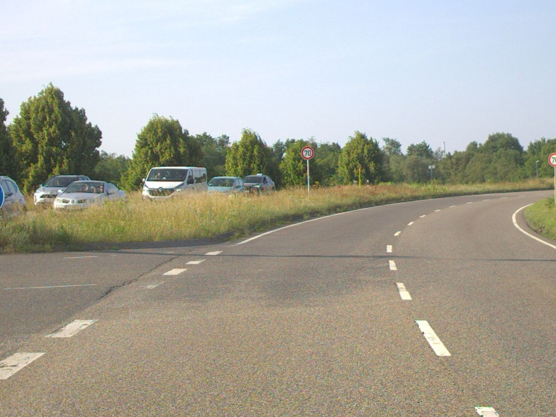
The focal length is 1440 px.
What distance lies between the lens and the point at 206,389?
410 inches

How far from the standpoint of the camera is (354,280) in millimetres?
21533

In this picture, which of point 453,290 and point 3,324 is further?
point 453,290

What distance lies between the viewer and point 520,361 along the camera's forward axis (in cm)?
1226

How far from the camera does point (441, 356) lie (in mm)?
12556

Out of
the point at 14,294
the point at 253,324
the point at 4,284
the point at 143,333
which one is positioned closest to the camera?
the point at 143,333

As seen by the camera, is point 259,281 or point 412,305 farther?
point 259,281

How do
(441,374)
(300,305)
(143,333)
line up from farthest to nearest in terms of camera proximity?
(300,305) → (143,333) → (441,374)

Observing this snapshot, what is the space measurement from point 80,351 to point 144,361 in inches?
33.7

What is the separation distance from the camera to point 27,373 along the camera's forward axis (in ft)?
36.9

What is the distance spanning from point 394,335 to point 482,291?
19.0 ft

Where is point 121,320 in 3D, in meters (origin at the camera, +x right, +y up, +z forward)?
(-1.66, -1.17, 15.35)

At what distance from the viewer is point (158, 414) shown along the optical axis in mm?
9379

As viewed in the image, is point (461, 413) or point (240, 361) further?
point (240, 361)

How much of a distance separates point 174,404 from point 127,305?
25.1 feet

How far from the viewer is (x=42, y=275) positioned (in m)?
22.0

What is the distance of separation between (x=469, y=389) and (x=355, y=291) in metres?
8.96

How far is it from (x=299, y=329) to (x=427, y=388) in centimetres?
411

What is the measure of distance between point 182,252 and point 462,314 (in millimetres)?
12974

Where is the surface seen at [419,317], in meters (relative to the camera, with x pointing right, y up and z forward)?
(1.56, -1.19, 15.94)

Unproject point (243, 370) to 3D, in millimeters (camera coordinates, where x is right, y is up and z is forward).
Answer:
(-278, -1282, 11551)

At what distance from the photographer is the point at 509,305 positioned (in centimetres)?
1769

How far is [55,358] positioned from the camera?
12.2 meters
